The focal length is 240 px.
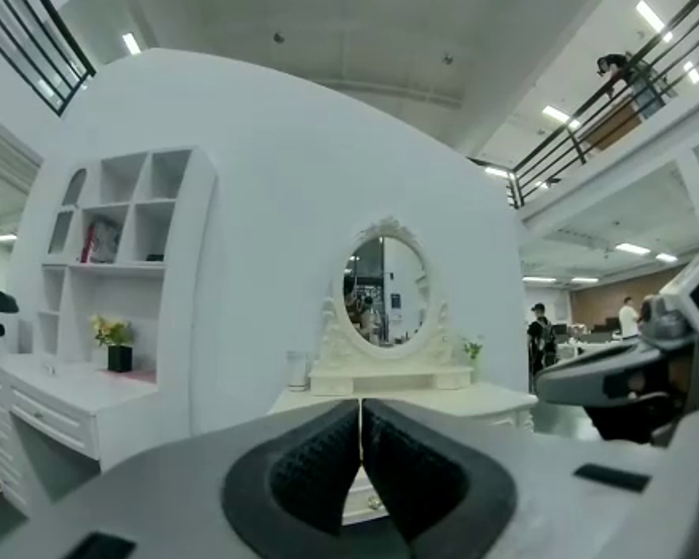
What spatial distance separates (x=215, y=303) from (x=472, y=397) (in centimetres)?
124.3

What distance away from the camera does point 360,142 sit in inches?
55.61

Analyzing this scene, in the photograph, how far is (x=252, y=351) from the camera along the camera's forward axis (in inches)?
42.74

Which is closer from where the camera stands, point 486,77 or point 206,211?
point 206,211

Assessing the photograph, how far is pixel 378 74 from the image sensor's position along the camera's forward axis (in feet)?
13.53

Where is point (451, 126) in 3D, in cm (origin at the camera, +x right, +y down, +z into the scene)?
(263.7, -399.0, 529.0)

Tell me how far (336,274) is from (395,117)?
572.2 centimetres

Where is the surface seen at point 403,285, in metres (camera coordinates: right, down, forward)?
(0.288, 0.034, 1.248)

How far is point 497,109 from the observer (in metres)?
3.84

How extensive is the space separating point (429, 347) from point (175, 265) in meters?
1.25

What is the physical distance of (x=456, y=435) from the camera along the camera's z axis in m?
0.07

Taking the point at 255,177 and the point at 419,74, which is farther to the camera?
the point at 419,74

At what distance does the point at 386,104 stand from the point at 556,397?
20.751 ft

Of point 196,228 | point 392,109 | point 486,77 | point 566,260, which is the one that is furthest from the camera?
point 392,109

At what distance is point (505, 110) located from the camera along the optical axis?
3.69 meters

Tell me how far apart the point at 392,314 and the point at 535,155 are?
407.2 cm

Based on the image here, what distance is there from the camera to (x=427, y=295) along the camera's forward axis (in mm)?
1223

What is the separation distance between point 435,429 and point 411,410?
20mm

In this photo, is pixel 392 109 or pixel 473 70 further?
pixel 392 109

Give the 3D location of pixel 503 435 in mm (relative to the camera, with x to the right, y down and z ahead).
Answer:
(52, 54, 65)

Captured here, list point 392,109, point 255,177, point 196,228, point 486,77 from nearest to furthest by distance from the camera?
point 196,228 < point 255,177 < point 486,77 < point 392,109

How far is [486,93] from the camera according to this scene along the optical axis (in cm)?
385.4

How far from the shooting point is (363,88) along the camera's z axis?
4.45 m
